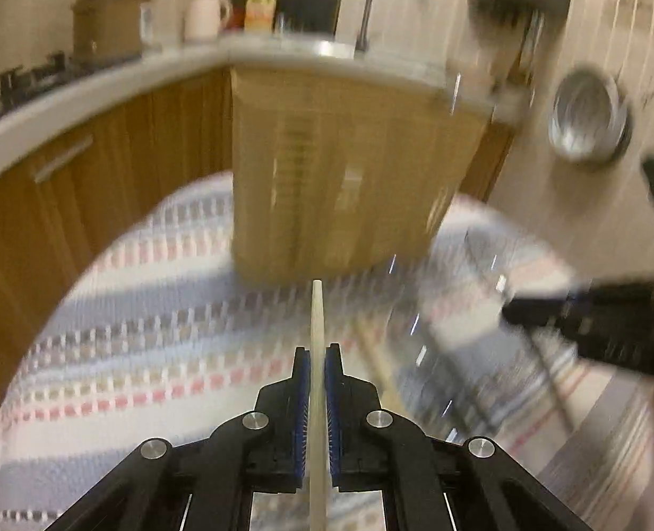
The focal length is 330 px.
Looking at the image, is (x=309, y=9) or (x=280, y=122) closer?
(x=280, y=122)

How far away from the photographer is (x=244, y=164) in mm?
191

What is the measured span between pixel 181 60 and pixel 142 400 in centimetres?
71.0

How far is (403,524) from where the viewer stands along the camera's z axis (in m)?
0.045

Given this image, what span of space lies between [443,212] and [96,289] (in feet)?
0.988

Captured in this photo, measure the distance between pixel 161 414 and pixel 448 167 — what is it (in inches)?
10.39

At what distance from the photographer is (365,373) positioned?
0.206 m

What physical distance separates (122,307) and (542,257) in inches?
18.10

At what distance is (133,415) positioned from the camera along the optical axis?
15.3 centimetres

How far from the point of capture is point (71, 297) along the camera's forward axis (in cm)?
19.9

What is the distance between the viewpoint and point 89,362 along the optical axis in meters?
0.168

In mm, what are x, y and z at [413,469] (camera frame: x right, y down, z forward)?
(19, 44, 60)

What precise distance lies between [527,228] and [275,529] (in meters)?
1.055

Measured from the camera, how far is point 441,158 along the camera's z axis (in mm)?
227

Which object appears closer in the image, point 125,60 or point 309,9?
point 125,60

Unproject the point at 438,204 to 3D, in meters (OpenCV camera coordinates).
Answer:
(0.095, -0.053, 0.267)

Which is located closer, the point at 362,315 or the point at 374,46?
the point at 362,315

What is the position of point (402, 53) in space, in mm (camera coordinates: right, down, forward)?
(361, -1016, 1295)

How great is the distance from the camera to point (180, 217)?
286mm

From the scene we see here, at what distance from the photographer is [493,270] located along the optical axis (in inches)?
12.45

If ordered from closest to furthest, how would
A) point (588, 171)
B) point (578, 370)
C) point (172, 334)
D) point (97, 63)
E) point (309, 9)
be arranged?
point (172, 334) < point (578, 370) < point (97, 63) < point (588, 171) < point (309, 9)

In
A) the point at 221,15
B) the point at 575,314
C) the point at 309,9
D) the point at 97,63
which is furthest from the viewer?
the point at 309,9

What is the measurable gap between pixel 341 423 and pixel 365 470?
0.018 metres
